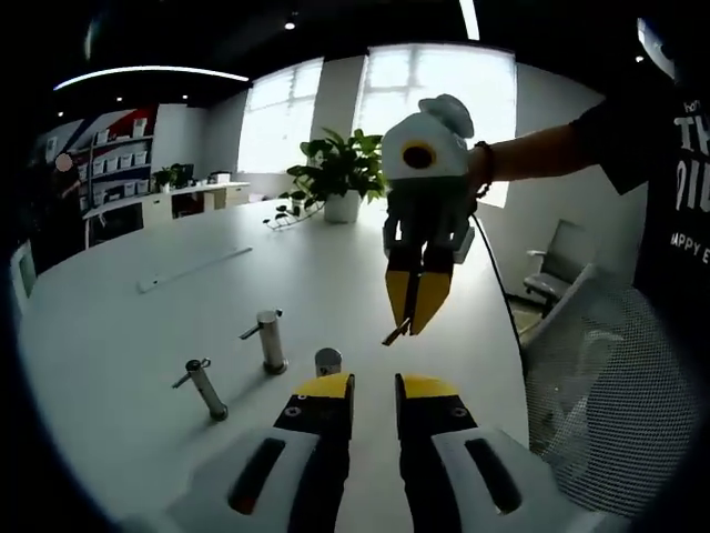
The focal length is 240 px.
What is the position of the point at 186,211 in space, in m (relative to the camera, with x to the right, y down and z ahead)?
(-2.834, -0.918, 2.746)

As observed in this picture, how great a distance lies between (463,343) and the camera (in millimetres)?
290

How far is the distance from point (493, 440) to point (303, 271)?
0.43m

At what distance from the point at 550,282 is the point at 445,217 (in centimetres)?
178.7

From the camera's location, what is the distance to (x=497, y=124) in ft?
5.92

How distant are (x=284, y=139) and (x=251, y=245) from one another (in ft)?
11.29

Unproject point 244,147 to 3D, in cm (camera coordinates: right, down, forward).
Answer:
(-237.9, -235.1, 356.1)

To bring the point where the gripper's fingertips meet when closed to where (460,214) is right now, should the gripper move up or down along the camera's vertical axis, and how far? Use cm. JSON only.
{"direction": "up", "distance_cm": 10.5}

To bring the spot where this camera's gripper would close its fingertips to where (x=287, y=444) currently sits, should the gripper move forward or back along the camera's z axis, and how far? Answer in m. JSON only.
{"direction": "back", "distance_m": 0.062}

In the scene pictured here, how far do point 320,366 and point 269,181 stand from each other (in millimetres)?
3961

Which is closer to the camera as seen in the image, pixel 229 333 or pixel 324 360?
pixel 324 360

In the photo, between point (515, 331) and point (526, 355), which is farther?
point (515, 331)

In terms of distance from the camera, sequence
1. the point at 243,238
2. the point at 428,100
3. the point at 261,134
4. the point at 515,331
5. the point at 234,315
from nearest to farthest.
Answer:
the point at 428,100, the point at 234,315, the point at 515,331, the point at 243,238, the point at 261,134

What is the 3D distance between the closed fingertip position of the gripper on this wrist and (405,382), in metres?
0.02

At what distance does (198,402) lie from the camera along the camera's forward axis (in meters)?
0.15

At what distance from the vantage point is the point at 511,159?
223 mm

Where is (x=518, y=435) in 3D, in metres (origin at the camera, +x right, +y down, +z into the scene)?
(0.143, 0.159, 0.149)

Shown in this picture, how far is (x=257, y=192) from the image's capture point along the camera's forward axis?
359.9 cm

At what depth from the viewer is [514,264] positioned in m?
2.12

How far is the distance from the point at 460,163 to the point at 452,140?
0.02m

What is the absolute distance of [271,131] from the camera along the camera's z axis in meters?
3.20

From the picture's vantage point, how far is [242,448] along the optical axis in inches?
1.83

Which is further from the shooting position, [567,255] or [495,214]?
[495,214]

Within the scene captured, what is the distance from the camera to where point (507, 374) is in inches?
9.14

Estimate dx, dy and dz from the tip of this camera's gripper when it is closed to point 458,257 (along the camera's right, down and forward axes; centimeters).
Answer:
(6.5, -6.9, 5.7)

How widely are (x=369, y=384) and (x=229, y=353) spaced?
0.16 m

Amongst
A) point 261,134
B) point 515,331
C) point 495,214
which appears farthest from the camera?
point 261,134
